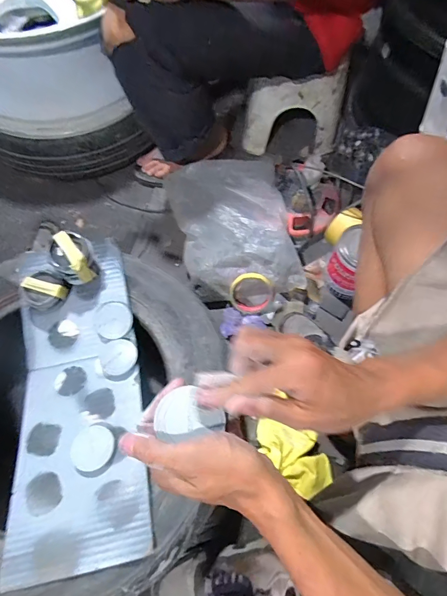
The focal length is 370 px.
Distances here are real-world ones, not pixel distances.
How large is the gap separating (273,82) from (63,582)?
0.93 metres

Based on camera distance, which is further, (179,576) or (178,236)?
(178,236)

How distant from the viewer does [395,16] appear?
29.18 inches

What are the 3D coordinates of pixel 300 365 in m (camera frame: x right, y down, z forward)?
(0.063, 0.055, 0.304)

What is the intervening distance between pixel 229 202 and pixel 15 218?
0.52 metres

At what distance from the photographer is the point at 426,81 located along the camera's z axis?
745 millimetres

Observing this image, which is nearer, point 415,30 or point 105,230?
point 415,30

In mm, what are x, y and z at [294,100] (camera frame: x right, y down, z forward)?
(158, -441, 834)

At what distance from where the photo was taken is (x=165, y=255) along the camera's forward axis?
2.805ft

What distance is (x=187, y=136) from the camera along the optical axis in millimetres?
753

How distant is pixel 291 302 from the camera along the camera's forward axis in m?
0.79

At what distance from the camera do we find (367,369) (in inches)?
13.62

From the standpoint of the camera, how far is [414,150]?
42.4 centimetres

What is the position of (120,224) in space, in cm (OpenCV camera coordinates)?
(-24.5, -17.5, 88.7)

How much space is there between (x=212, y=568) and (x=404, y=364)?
440 millimetres

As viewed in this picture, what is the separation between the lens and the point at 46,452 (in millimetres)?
522

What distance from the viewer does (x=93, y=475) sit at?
19.63 inches

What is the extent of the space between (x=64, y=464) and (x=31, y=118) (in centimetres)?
69.2

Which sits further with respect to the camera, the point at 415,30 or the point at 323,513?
the point at 415,30

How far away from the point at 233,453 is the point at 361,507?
159 millimetres

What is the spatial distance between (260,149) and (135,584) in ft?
3.02

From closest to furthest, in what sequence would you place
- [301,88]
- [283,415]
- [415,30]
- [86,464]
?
[283,415]
[86,464]
[415,30]
[301,88]

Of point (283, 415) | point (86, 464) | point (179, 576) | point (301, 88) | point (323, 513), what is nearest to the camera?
point (283, 415)
